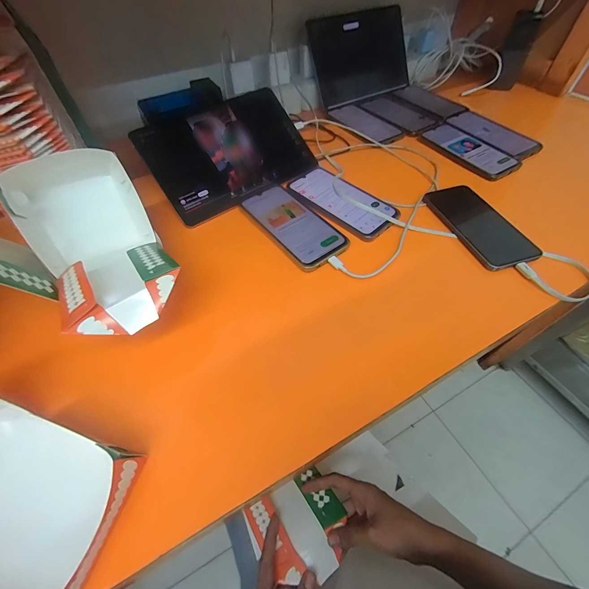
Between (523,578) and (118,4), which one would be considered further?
(118,4)

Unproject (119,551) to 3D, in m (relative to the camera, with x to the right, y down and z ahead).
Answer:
(-0.140, 0.206, 0.226)

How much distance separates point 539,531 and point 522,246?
954 mm

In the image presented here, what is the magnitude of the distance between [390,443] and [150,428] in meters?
0.891

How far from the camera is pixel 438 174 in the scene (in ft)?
1.562

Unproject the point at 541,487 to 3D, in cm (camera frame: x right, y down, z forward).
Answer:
(76.3, 59.8, 87.3)

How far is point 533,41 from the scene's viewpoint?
60.1 cm

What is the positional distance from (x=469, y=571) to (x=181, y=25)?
895mm

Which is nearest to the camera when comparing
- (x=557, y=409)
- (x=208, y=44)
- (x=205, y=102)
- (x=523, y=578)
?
(x=523, y=578)

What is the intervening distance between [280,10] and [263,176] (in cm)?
46.2

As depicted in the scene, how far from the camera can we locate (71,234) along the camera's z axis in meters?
0.330

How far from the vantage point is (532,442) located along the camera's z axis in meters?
0.940

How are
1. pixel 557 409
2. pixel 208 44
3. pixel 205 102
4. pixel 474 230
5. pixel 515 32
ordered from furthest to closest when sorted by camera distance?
pixel 557 409 → pixel 515 32 → pixel 208 44 → pixel 205 102 → pixel 474 230

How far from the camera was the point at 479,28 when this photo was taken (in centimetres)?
72.4

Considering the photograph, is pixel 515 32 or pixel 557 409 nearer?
pixel 515 32

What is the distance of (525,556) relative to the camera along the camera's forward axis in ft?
2.567

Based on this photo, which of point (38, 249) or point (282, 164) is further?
point (282, 164)

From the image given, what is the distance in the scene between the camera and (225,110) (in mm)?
456

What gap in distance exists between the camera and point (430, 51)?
679 millimetres

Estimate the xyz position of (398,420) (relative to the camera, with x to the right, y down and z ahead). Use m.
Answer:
(0.367, 0.445, 0.999)

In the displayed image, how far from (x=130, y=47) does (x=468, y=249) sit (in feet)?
2.222

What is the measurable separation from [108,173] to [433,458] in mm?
1137

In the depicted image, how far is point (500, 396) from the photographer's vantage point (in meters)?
1.019
